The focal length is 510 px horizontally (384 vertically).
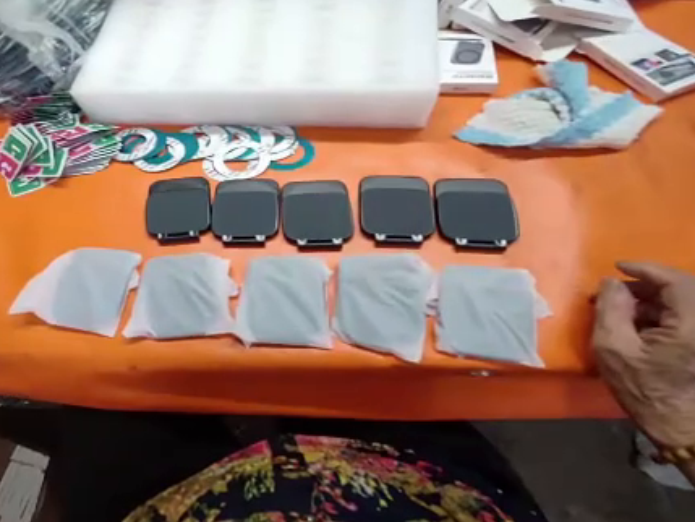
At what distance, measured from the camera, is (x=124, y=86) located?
0.45 metres

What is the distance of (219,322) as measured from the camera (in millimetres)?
392

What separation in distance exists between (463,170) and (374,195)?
0.09 m

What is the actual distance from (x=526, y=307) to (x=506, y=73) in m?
0.31

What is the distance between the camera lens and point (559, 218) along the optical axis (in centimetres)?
46.6

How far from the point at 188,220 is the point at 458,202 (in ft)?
0.76

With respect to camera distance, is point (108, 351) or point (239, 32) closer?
point (108, 351)

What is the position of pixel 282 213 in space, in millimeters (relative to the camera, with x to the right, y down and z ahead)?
(-57, -55, 446)

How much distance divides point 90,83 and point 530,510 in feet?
1.96

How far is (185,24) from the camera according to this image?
47.1 centimetres

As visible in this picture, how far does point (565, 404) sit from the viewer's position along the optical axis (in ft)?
1.56

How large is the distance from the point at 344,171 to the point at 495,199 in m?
0.13

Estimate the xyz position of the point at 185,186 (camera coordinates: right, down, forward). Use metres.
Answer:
(-0.150, -0.091, 0.454)

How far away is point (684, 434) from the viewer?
14.82 inches

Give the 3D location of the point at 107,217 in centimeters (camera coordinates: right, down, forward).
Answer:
(-21.8, -5.1, 43.3)

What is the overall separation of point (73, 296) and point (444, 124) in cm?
40.3

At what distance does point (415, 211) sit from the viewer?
45.9 centimetres

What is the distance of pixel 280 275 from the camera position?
41.3cm

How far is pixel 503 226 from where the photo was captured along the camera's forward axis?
0.46 m
